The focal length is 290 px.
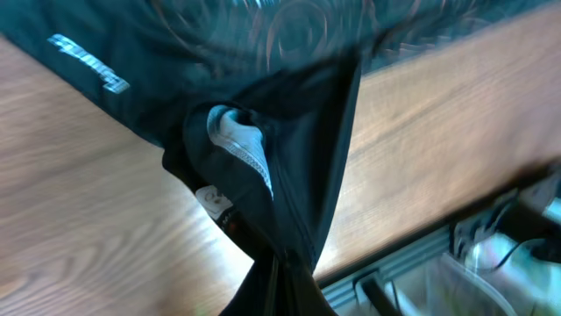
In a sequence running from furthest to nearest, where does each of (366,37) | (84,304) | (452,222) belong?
(452,222), (84,304), (366,37)

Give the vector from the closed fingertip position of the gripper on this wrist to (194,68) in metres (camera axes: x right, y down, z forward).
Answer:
(-0.079, -0.116, 0.164)

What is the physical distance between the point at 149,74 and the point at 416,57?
28.2 cm

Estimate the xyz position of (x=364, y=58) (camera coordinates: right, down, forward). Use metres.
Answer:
(0.088, -0.107, 0.302)

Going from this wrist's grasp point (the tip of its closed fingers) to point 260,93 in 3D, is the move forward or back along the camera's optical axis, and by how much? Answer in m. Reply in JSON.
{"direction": "forward", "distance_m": 0.191}

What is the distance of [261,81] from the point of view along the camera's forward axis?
0.283 metres

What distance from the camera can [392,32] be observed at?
300mm

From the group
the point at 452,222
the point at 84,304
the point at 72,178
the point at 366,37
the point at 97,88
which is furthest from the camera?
the point at 452,222

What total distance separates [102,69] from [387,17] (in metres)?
0.274

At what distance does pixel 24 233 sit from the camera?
26.7cm

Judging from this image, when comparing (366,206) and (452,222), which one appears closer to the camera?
(366,206)

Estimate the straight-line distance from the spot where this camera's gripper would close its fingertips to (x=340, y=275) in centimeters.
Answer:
36.3

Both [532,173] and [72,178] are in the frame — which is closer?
[72,178]

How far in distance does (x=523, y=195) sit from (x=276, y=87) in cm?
45.1

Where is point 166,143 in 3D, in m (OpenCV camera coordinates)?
(-0.109, -0.014, 0.268)

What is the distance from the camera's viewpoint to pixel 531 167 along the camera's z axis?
46.9 centimetres

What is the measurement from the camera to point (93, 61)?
0.760 feet

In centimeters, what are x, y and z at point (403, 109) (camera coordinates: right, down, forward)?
(14.8, -6.0, 34.4)

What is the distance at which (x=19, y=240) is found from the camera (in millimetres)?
269

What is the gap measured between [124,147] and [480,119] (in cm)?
44.3

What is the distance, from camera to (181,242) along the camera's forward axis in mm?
324

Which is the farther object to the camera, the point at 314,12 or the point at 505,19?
the point at 505,19

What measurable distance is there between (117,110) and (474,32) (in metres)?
0.394

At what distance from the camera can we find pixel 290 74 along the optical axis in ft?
0.946

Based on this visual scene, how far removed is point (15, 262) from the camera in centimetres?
27.6

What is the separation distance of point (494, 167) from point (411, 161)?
16.8 centimetres

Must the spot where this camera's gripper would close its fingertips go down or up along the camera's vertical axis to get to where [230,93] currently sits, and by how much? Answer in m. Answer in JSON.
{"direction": "up", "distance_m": 0.097}
